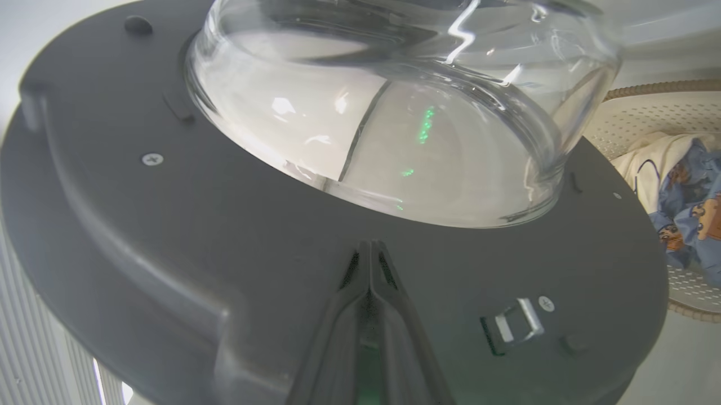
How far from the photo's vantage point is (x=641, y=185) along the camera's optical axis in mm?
380

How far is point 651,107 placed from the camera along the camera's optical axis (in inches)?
14.47

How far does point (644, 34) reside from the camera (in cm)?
26.8

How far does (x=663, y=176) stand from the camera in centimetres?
35.3

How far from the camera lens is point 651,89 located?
1.126 ft

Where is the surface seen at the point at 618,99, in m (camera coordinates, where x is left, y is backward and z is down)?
(-0.364, -0.379, -0.139)

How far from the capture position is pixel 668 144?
1.171 feet

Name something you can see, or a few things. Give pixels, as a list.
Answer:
- metal latch hook [520, 327]

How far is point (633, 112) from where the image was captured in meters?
0.384

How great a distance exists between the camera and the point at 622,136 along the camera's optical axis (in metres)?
0.407
